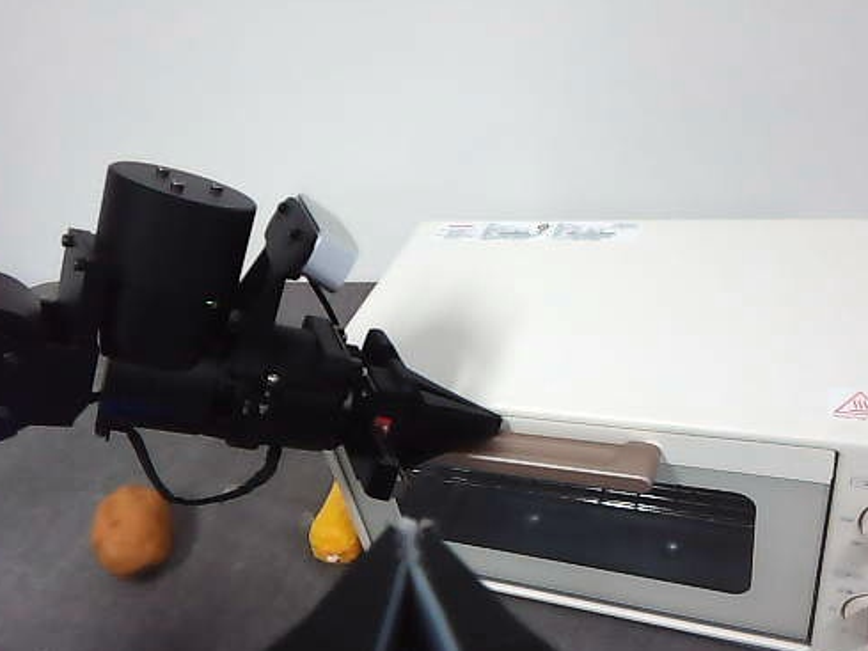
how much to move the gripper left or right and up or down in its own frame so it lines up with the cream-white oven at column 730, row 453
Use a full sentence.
The alignment correction needed for the cream-white oven at column 730, row 453 in gripper coordinates is 6.2 in to the right and 4.0 in down.
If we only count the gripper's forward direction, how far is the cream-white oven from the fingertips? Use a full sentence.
The along-axis distance from the fingertips to the cream-white oven works out to 9.7 in.
